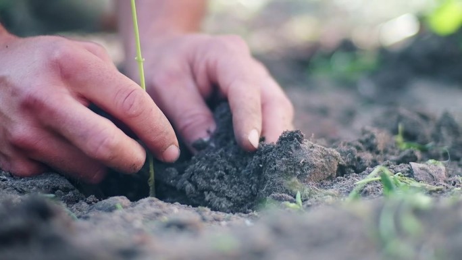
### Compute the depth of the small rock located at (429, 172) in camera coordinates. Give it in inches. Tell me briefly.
It's about 21.8 inches away.

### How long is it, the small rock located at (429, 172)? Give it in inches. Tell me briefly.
Roughly 1.0 inches.

